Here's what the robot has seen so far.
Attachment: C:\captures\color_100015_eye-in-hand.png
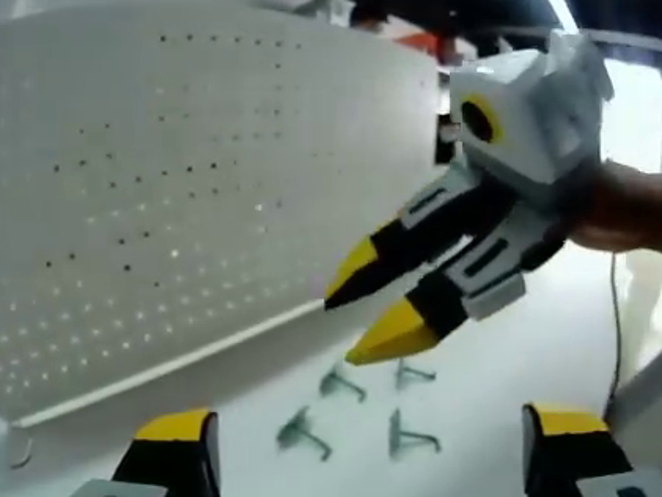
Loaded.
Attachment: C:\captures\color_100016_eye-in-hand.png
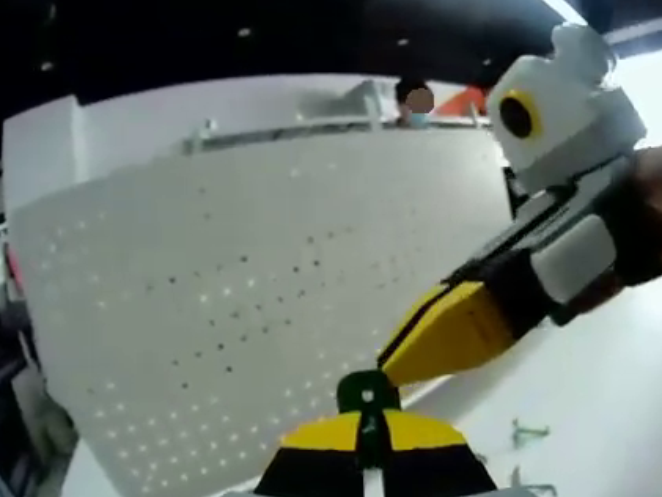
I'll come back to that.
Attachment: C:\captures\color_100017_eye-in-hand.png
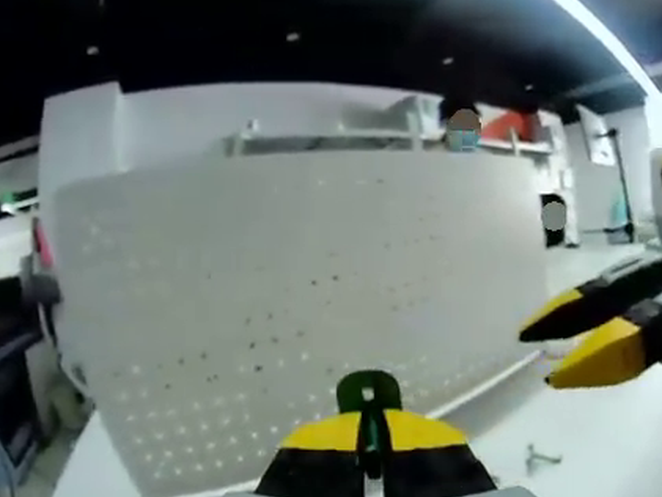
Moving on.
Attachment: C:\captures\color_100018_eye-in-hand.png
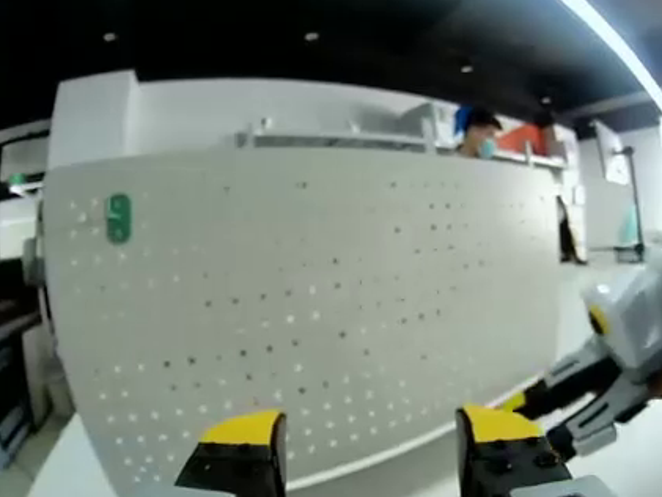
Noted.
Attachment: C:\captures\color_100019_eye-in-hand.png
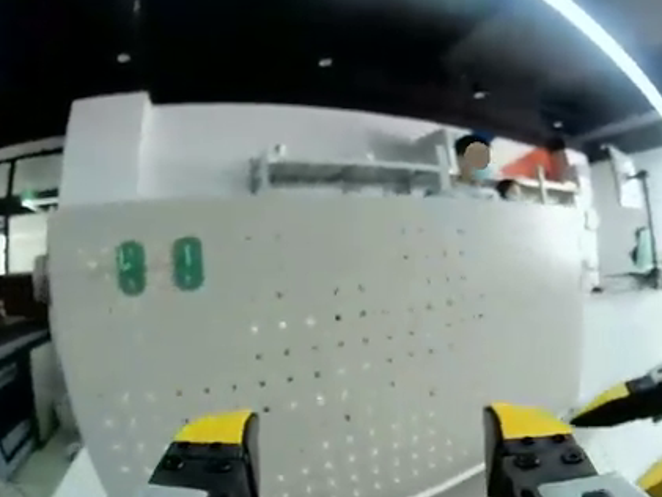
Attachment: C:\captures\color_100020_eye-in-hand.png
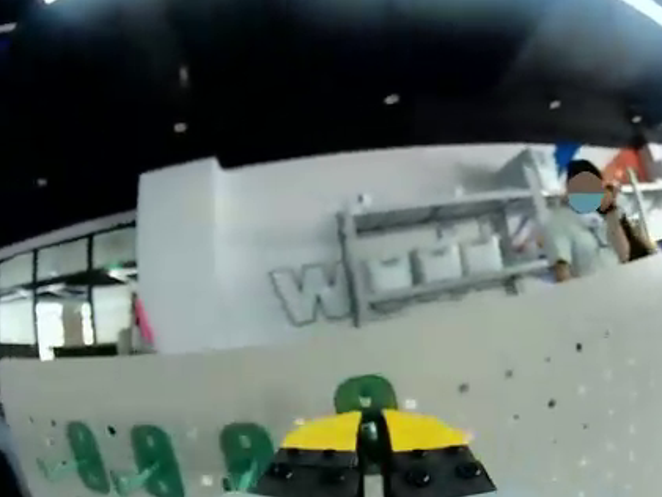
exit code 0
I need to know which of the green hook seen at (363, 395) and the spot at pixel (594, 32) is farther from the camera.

spot at pixel (594, 32)

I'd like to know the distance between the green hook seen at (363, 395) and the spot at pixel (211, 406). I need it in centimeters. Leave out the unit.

7.1

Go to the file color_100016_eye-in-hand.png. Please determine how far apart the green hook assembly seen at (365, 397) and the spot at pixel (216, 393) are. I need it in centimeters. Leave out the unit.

25.8

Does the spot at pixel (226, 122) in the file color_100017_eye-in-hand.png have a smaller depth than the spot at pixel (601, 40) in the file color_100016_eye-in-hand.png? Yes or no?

No.

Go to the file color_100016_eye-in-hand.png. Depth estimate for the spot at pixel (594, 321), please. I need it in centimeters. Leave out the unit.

43.6

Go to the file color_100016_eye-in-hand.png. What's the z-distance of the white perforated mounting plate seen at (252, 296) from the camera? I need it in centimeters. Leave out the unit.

33.5

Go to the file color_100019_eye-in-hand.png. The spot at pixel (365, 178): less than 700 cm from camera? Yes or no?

Yes.

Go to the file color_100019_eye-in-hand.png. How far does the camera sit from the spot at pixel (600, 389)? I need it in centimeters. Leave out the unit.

46.3

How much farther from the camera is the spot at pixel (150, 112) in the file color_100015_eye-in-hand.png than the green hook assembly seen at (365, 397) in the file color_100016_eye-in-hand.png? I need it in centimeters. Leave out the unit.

13.8

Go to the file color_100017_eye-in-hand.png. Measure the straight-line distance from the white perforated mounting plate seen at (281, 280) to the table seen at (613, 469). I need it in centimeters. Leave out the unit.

41.5

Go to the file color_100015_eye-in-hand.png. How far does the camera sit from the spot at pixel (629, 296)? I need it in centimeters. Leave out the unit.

41.0

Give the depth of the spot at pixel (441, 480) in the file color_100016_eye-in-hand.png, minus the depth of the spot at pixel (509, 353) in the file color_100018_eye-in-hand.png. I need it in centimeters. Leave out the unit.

-37.3

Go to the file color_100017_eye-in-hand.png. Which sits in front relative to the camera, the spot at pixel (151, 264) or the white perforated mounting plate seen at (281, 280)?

spot at pixel (151, 264)

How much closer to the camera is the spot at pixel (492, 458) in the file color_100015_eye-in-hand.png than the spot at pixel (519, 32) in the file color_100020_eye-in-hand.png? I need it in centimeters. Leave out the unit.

153.5

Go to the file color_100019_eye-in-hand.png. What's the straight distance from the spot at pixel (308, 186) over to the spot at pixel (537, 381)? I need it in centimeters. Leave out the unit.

246.9

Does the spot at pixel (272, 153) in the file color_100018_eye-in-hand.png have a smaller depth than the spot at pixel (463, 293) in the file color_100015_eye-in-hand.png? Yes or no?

No.

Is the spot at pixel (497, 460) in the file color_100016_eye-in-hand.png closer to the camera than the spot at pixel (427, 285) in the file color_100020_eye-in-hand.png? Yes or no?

Yes.

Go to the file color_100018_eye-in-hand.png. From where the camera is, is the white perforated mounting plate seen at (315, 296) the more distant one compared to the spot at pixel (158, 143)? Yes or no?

No.

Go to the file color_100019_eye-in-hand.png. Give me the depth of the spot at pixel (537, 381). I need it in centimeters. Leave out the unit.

39.8

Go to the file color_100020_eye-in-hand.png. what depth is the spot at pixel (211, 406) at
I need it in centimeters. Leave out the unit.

13.3

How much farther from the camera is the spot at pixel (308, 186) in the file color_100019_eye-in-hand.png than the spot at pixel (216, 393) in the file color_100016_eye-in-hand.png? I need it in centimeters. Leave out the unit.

240.3

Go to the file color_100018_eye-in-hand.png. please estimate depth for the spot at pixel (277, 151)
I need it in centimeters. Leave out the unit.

31.4

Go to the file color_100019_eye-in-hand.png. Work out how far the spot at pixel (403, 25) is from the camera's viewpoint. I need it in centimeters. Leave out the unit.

205.8

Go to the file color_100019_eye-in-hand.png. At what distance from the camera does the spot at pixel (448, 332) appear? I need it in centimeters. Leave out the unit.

34.6

